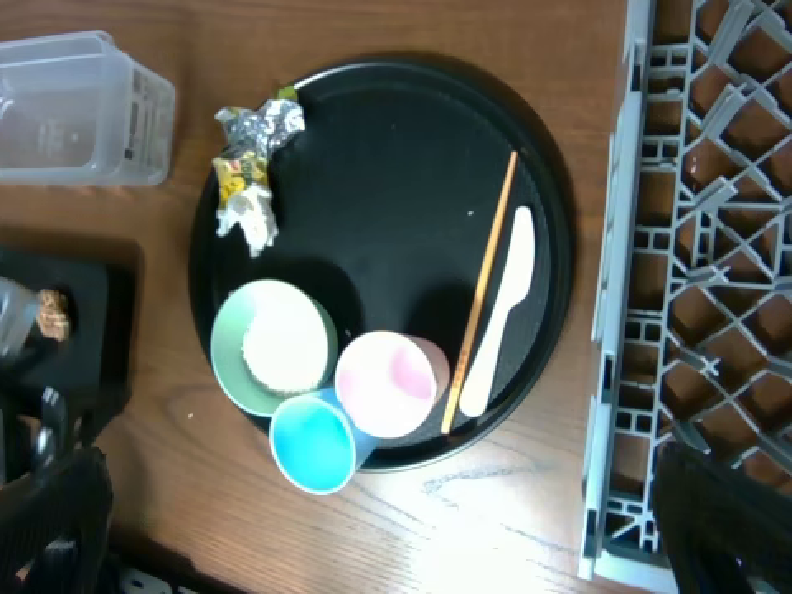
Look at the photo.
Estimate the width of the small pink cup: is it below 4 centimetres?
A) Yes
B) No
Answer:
B)
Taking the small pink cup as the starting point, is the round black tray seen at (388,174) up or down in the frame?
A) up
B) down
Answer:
A)
